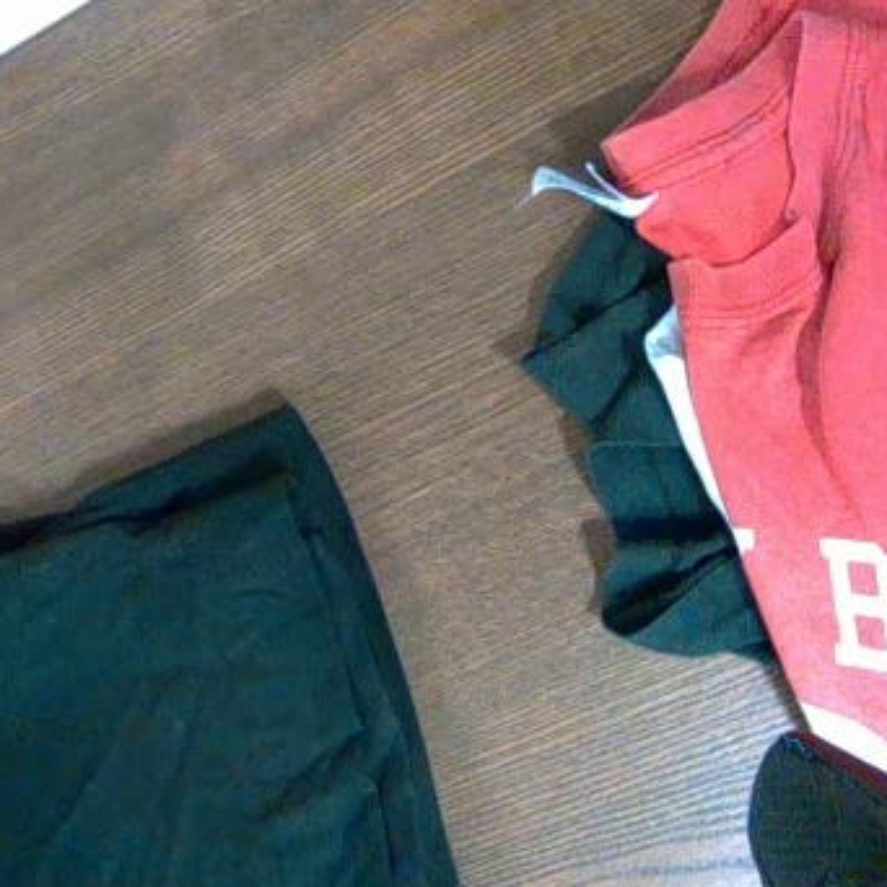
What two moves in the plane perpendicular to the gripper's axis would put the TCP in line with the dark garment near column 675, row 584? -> 10.8 cm right; 8.7 cm down
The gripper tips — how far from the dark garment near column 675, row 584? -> 22.5 cm
